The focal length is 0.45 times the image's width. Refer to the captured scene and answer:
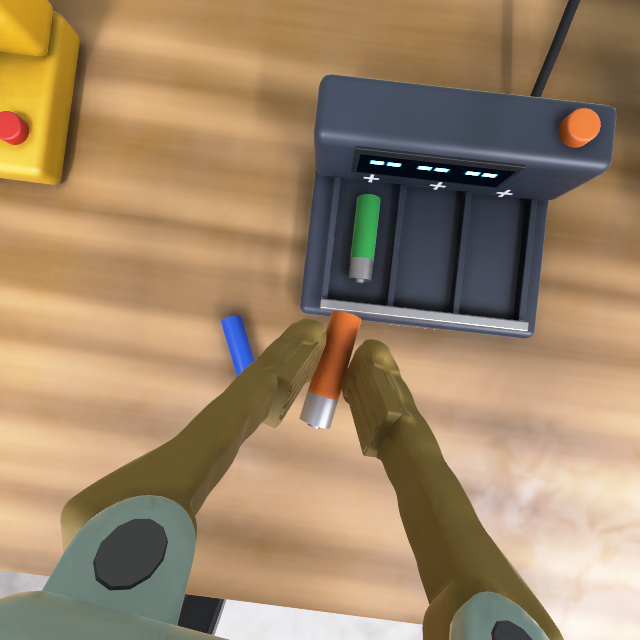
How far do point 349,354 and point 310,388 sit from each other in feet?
0.073

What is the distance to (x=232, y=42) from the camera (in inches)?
8.22

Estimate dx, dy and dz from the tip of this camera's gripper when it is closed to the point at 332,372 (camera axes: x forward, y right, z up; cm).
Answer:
(-0.7, -0.1, -0.5)

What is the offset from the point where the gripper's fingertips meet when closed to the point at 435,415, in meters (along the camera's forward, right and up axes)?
(0.072, 0.072, -0.048)

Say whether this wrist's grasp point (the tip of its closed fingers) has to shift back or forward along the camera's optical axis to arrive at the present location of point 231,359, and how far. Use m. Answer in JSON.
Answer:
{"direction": "forward", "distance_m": 0.072}

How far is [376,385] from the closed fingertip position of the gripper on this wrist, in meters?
0.031

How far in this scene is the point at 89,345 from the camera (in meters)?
0.207

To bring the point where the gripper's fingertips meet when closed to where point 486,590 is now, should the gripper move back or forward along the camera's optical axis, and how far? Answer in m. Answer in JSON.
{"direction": "back", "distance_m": 0.075}

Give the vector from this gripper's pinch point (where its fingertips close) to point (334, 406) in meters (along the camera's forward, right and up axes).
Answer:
(-0.006, 0.000, -0.020)

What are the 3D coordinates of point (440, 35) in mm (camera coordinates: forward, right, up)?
(209, 83, 196)

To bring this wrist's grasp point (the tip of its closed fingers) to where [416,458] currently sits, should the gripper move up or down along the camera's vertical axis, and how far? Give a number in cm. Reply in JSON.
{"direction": "down", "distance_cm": 2.3}

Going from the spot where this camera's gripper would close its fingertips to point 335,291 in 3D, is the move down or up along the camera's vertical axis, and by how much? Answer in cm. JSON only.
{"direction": "up", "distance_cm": 3.4}

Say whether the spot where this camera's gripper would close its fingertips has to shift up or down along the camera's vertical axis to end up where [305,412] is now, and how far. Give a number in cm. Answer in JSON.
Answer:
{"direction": "down", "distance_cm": 2.2}

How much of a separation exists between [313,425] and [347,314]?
0.161ft

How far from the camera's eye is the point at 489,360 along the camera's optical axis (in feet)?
0.679

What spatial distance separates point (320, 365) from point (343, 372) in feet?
0.034

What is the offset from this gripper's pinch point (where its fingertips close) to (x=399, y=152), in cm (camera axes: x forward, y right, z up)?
(1.7, 3.3, 10.0)

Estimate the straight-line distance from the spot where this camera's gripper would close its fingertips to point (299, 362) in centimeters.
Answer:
3.4

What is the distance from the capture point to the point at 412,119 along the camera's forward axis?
0.148 m

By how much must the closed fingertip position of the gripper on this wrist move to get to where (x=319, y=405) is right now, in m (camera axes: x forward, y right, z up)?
(-0.010, -0.007, -0.019)
